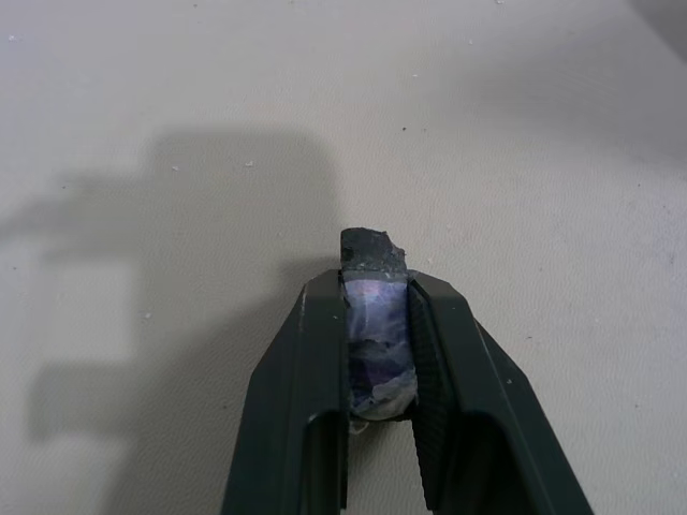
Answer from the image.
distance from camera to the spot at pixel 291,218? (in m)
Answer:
0.112 m
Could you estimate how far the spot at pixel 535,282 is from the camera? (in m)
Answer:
0.108 m
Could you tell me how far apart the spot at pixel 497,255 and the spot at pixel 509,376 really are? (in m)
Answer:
0.051 m
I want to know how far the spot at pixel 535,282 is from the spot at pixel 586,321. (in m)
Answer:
0.015 m
